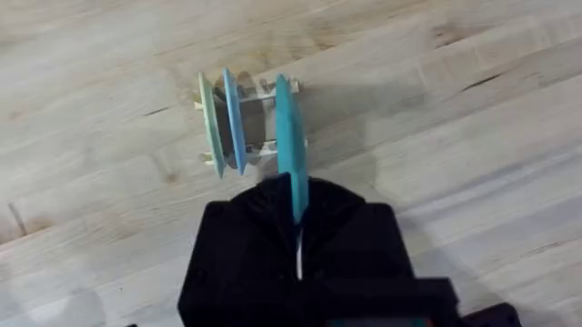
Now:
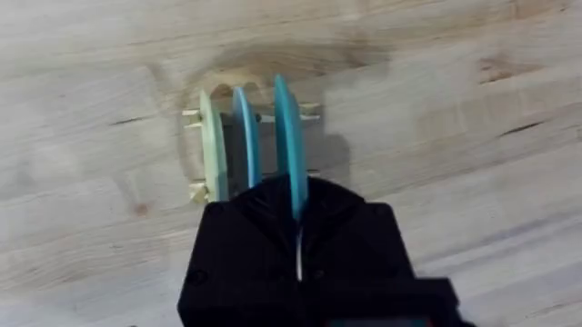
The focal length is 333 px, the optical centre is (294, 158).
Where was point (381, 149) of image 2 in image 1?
[356, 112]
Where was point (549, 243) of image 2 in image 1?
[531, 184]
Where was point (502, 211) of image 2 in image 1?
[477, 157]
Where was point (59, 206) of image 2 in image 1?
[113, 180]
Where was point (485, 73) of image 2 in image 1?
[439, 38]
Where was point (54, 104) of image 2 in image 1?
[105, 104]
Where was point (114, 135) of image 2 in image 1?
[147, 123]
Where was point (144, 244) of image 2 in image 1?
[175, 206]
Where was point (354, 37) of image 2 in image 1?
[321, 26]
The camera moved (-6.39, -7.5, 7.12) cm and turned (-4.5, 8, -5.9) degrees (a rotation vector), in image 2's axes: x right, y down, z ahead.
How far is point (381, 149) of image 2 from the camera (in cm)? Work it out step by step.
Same point in image 1: (356, 112)
Lens distortion: small
With the camera's turn undone = (356, 112) rotated by (4.5, -8, 5.9) degrees = (315, 90)
Parallax in x = 315 − 381 = -66 px
Pixels from centre = 315 − 294 = 21 px
Depth = (focal length × move right − pixels from centre × move ahead) ÷ parallax = (333 × (-6.39) − 21 × 7.12) ÷ (-66) = (-2127.87 − 149.52) ÷ (-66) = -2277.39 ÷ (-66) = 34.5 cm
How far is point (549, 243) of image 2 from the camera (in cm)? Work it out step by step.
Same point in image 1: (531, 184)
Lens distortion: small
With the camera's turn undone = (531, 184) rotated by (4.5, -8, 5.9) degrees = (464, 177)
Parallax in x = 464 − 549 = -85 px
Pixels from centre = 464 − 294 = 170 px
Depth = (focal length × move right − pixels from centre × move ahead) ÷ parallax = (333 × (-6.39) − 170 × 7.12) ÷ (-85) = (-2127.87 − 1210.4) ÷ (-85) = -3338.27 ÷ (-85) = 39.3 cm
